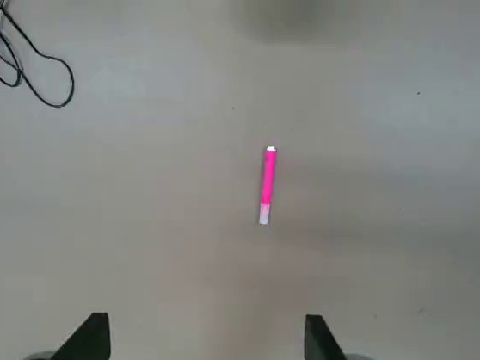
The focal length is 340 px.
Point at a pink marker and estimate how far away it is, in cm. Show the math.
Location: (270, 151)
Edges: (264, 224), (271, 146)
Apparent size = √((271 − 264)² + (224 − 146)²) = 78 px
Physical size ≈ 13.3 cm
Distance = focal length × physical size / apparent size = 340 × 13.3 / 78 = 58.0 cm
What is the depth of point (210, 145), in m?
0.562
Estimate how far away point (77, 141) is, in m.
0.565
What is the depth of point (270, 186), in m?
0.565
